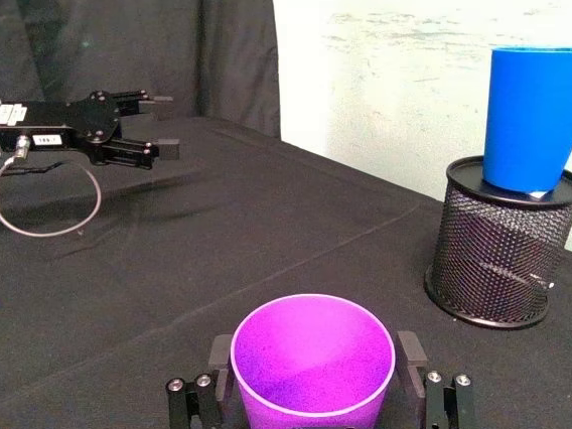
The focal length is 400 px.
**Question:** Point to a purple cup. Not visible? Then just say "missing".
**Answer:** (312, 383)

